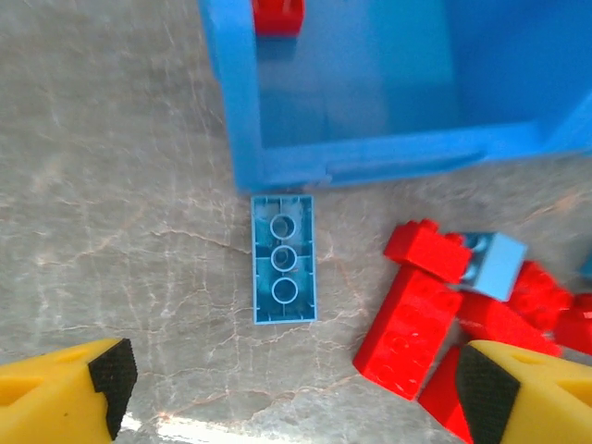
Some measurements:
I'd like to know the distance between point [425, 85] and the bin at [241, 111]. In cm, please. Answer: Roughly 14.6cm in a straight line.
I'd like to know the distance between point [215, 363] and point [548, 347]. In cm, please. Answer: Roughly 17.7cm in a straight line.
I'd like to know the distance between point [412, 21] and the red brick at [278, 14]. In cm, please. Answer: Roughly 8.6cm in a straight line.
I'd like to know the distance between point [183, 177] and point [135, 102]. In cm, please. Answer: Roughly 4.9cm in a straight line.
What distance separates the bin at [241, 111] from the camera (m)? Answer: Depth: 0.117m.
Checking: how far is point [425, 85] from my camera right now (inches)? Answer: That's 8.5in.
